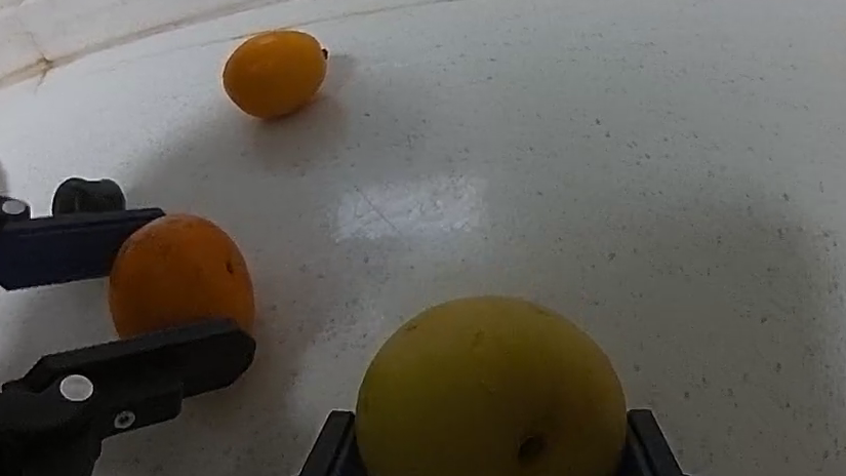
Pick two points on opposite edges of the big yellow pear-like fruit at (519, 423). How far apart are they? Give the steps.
True size ≈ 4.6 cm
Edges: (357, 423), (625, 423)
Size in pixels = 625 - 357 = 268 px
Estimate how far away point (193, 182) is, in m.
0.206
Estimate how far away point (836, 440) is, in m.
0.125
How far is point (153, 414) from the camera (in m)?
0.120
